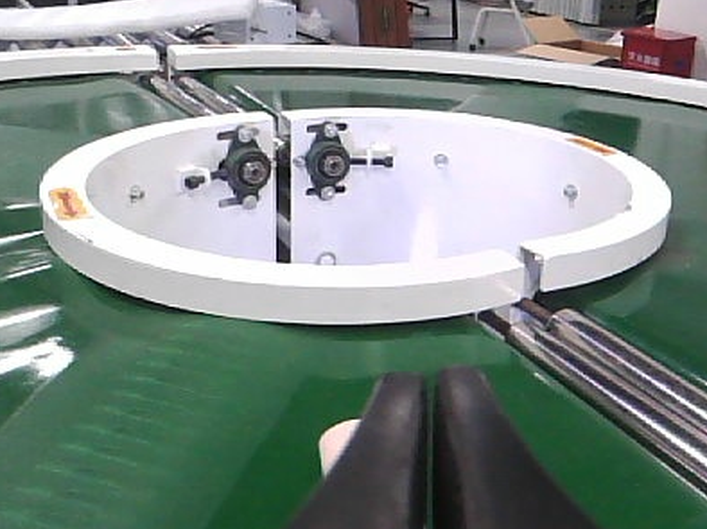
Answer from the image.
please estimate depth for the point at column 549, row 391
(Unit: m) about 0.607 meters
Is the point at column 558, row 468 nearer to the camera than the point at column 131, row 90, or the other way round? the point at column 558, row 468
Along the viewing direction, how far away is the point at column 591, row 395? (Unit: m) about 0.606 meters
how far is the point at column 311, row 316 from the point at column 131, row 90 in real life
(Unit: m) about 0.898 meters
Could you estimate how much farther the point at column 311, row 316 is from the camera than the point at column 158, row 431? (Unit: m) about 0.116 meters
Between the point at column 558, row 468 and the point at column 514, row 468, how far is it? (Unit: m) about 0.458 meters
How far away from the viewer does the point at column 514, row 468 sit? (Unit: m) about 0.093 meters
